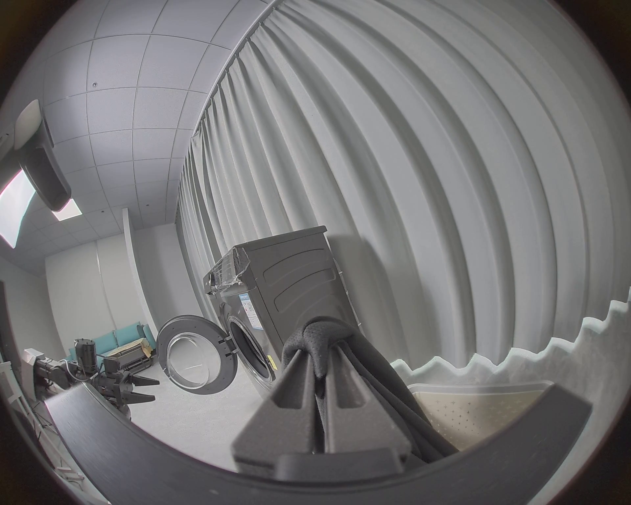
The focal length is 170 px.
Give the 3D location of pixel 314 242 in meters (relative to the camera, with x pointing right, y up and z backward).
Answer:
(-0.008, 0.035, -0.655)

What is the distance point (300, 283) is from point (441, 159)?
2.268ft

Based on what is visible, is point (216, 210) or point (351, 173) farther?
point (216, 210)

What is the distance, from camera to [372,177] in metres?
0.70

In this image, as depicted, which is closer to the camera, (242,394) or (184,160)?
(242,394)

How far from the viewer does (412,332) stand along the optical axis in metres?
0.70

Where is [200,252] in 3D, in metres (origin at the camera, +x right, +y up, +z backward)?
(-1.578, -0.022, -2.056)

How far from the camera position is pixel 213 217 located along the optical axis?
1.65 m

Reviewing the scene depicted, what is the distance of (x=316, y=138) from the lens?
2.722 feet

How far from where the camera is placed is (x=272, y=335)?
0.43 meters

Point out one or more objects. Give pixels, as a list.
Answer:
- cloth (321, 342)

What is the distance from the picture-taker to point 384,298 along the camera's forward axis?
78.0 centimetres

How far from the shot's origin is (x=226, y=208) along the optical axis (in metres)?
1.47

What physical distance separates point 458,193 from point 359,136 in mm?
495

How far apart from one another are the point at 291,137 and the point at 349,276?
2.752 feet

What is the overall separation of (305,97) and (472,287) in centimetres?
124.0

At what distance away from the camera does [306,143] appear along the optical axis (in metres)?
0.84
